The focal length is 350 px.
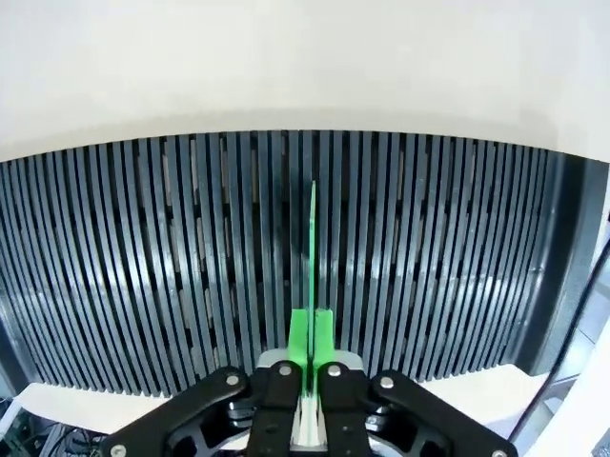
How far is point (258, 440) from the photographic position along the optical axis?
0.07 meters

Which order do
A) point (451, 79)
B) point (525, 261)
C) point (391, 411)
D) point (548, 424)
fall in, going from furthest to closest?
point (548, 424) > point (525, 261) > point (451, 79) > point (391, 411)

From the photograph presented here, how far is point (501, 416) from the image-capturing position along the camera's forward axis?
0.31m

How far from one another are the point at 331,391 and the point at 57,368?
0.769 feet

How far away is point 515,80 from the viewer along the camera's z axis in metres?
0.19

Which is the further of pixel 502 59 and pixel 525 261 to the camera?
pixel 525 261

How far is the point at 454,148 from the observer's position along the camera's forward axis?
0.588 ft

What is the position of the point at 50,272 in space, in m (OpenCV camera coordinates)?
(-0.165, 0.022, 0.176)

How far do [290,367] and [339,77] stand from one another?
15.3cm

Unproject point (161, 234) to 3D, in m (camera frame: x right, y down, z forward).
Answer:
(-0.079, -0.002, 0.176)

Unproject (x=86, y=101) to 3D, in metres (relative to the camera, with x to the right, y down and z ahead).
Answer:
(-0.131, -0.082, 0.163)

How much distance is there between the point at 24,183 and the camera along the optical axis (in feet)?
0.51

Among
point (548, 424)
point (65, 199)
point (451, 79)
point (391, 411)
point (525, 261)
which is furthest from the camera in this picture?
point (548, 424)

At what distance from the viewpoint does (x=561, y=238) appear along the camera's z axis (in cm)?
19.6

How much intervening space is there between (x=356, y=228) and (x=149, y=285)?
0.413ft

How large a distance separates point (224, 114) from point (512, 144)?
0.18 m

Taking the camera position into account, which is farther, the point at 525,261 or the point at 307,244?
the point at 525,261

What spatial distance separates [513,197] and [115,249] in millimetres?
248

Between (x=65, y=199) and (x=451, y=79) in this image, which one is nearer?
(x=65, y=199)

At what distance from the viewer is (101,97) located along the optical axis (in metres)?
0.16

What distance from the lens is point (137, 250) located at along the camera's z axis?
17.8cm

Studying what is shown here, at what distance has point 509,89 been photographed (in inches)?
7.41

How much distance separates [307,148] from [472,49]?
0.430 ft
